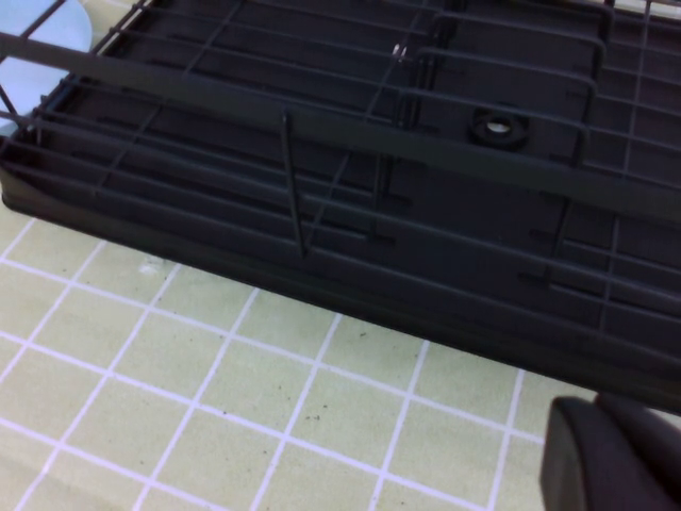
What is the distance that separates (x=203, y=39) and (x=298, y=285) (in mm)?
212

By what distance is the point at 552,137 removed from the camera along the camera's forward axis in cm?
38.3

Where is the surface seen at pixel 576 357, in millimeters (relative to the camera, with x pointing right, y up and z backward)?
(109, -40, -299)

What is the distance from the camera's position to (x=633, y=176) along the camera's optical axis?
359mm

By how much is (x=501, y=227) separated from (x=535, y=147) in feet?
0.209

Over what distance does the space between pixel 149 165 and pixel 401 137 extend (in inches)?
7.75

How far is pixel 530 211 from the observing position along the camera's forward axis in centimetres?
35.3

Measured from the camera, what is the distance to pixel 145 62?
1.423 ft

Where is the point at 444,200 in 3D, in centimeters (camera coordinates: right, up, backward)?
(5.9, 3.8, -35.9)

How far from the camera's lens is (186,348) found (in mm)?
325

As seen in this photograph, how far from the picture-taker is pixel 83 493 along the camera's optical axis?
0.288 meters

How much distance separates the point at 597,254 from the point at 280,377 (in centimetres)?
17.5

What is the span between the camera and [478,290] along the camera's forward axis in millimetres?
328

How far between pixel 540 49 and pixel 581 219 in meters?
0.144

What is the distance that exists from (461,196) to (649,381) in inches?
5.29

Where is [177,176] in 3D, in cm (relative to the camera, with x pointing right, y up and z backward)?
(-9.4, 5.4, -37.5)

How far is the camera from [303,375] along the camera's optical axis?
31.6 cm

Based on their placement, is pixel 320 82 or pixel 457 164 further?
pixel 320 82

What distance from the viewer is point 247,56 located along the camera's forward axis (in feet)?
1.402

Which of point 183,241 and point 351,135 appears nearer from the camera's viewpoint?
point 351,135

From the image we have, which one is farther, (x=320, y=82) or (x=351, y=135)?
(x=320, y=82)
